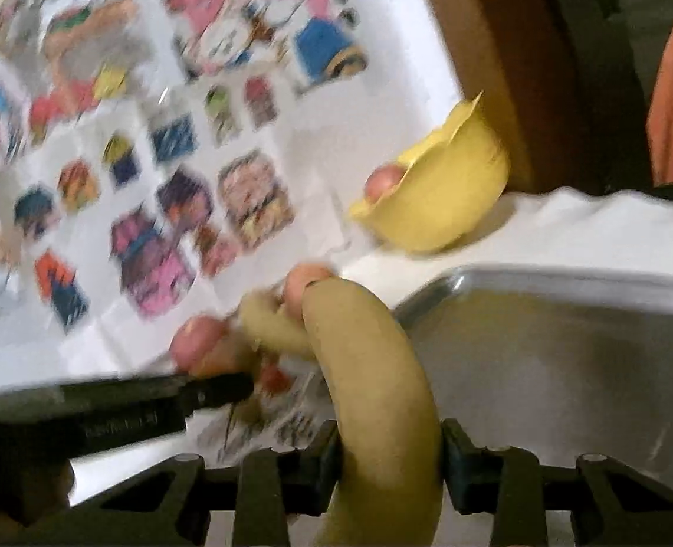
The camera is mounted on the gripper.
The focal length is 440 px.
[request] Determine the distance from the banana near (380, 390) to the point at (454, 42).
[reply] 56.9 cm
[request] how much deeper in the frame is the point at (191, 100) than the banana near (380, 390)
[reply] 32.6 cm
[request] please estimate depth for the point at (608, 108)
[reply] 61.8 cm
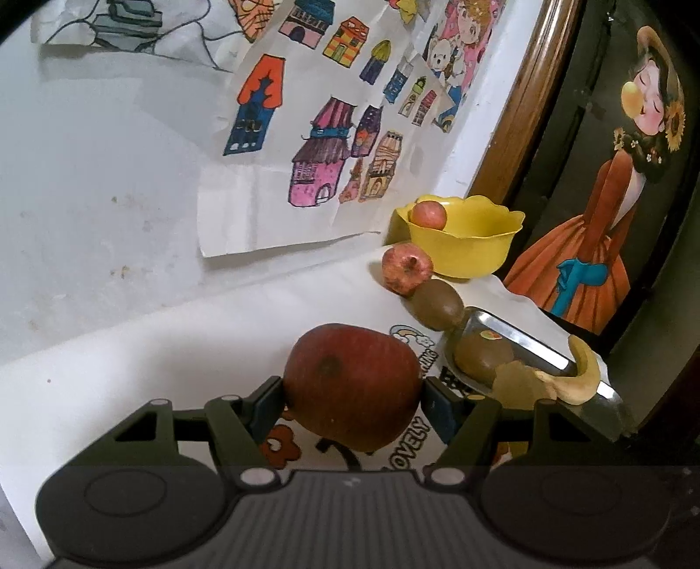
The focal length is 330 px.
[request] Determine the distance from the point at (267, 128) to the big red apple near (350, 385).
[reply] 19.8 cm
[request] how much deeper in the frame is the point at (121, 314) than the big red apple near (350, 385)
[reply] 6.3 cm
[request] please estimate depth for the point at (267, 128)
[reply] 21.3 cm
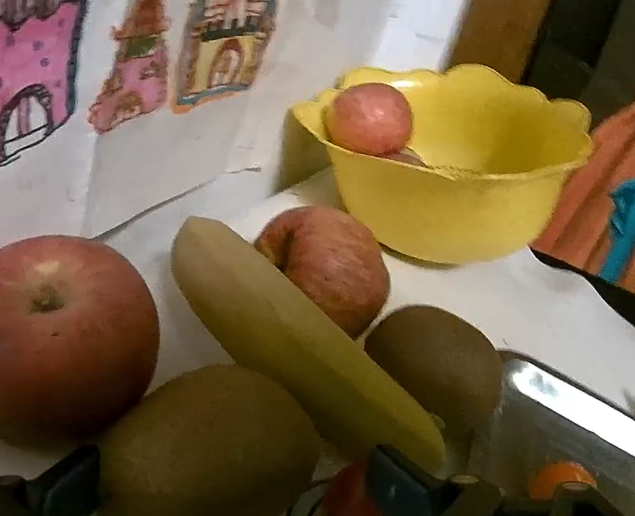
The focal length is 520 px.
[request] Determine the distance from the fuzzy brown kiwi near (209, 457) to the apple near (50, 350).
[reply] 5.1 cm
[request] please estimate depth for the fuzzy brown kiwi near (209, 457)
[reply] 12.2 cm
